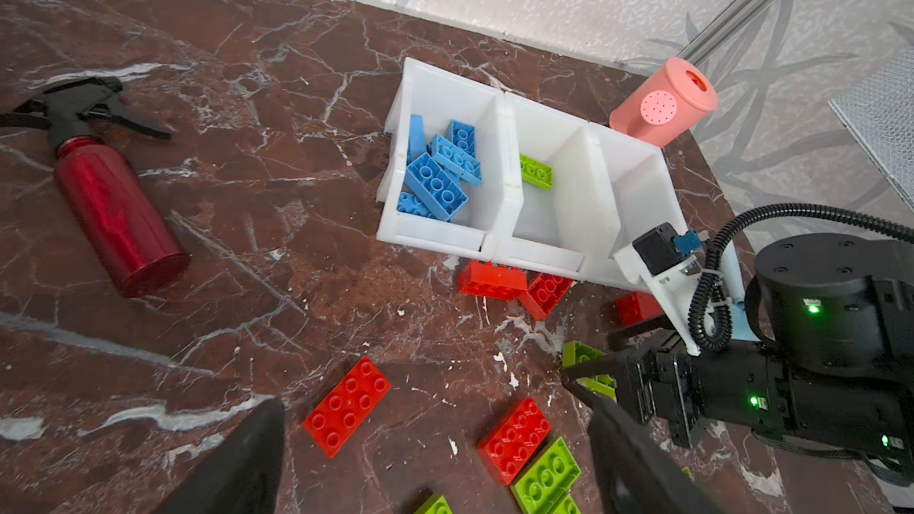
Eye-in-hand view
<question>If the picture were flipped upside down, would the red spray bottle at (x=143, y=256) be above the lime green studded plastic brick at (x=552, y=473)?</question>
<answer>no</answer>
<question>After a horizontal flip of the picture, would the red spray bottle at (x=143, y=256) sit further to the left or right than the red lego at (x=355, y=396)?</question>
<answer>right</answer>
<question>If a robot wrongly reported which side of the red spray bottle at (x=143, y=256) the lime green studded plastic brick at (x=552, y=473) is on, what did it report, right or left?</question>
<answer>left</answer>
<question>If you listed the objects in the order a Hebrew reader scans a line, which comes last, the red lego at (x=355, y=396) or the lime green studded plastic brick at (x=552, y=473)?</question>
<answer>the red lego</answer>
